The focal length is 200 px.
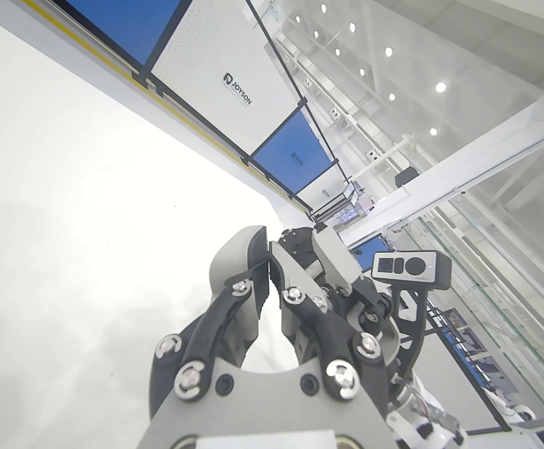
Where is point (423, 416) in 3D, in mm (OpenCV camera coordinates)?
(116, 148, 157)

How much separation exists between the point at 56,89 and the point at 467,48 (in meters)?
3.622

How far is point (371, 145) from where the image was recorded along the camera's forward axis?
4.002 meters

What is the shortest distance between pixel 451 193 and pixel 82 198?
9.844 ft

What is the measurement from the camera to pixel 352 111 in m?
4.210

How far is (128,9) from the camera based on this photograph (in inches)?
43.95

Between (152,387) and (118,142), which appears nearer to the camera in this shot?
(152,387)

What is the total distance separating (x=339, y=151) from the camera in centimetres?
425.2

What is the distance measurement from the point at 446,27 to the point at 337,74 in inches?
86.65

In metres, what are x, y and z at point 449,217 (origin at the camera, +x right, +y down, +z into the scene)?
(3.014, -0.112, 3.597)

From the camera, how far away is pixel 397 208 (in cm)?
264.0

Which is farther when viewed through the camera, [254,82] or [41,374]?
[254,82]

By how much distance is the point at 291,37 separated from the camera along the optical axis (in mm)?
4376

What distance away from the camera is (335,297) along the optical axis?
0.495ft

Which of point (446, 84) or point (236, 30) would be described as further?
point (446, 84)

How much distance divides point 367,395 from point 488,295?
4.874m

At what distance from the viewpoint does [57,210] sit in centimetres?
17.3

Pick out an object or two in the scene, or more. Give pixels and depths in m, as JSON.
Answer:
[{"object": "white table", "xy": [73, 170], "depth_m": 0.202}]
